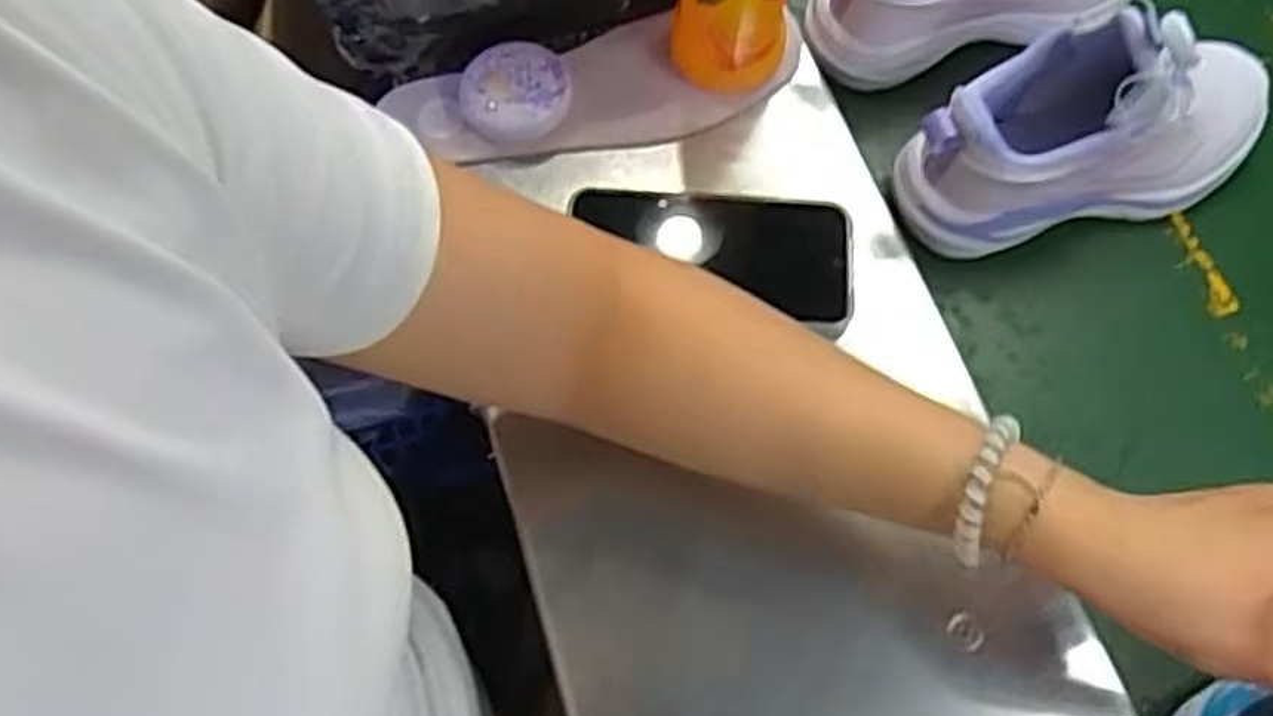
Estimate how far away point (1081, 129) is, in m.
0.493
